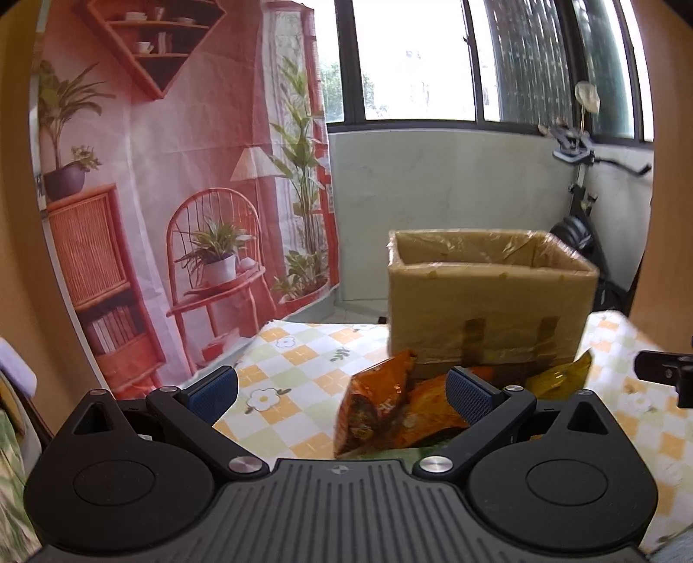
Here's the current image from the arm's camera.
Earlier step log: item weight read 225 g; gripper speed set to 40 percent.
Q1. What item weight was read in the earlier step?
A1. 225 g

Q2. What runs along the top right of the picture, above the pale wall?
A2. A row of windows

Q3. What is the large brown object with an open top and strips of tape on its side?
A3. A cardboard box

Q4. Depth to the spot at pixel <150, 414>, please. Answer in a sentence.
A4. The distance between the lens and the spot at pixel <150, 414> is 3.1 inches.

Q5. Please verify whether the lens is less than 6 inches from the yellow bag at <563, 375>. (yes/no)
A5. no

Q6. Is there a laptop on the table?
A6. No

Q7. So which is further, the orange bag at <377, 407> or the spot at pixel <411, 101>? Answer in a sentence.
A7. Between the orange bag at <377, 407> and the spot at pixel <411, 101>, the greater distance from the camera belongs to the spot at pixel <411, 101>.

